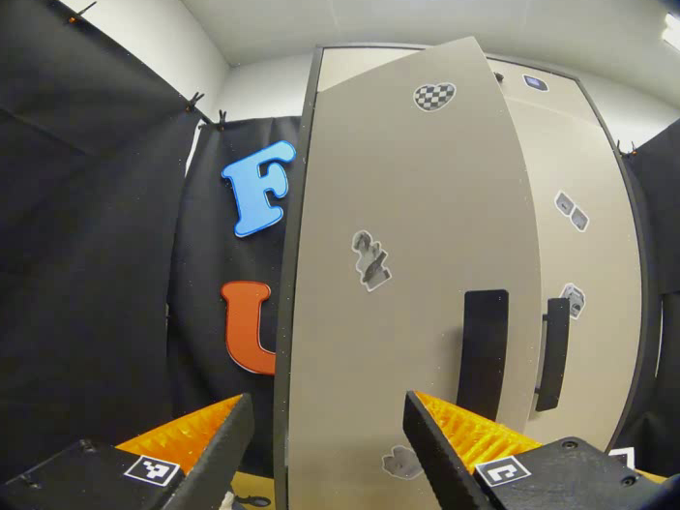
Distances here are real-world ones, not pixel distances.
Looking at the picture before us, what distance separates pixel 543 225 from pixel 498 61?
0.37 metres

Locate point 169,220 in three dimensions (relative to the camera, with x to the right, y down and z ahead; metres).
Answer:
(-0.504, -0.120, 0.815)

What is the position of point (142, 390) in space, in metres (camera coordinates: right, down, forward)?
(-0.520, 0.406, 0.623)

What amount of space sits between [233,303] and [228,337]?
11.2 centimetres

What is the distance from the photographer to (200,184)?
0.92 m

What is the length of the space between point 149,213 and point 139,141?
0.24m

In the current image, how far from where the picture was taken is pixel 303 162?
37.1 cm

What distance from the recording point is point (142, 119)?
0.68m

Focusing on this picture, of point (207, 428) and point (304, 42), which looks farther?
point (304, 42)

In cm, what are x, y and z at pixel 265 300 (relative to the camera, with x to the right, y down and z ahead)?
(-20.6, 14.3, 82.9)

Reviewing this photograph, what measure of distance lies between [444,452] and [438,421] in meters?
0.03

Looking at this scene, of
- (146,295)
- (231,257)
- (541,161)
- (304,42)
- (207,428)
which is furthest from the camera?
(304,42)

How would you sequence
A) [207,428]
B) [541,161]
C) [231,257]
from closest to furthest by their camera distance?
[207,428]
[541,161]
[231,257]

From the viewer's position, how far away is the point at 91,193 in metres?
0.55

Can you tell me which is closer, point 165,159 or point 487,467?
point 487,467

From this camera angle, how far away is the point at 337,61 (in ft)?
1.39

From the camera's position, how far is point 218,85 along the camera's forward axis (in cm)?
152.4

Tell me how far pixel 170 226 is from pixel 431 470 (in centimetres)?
92.6

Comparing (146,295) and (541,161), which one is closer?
(541,161)

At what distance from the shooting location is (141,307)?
683 mm

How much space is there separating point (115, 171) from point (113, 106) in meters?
0.22

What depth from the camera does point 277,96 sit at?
1.47 meters

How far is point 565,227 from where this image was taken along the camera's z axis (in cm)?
30.0
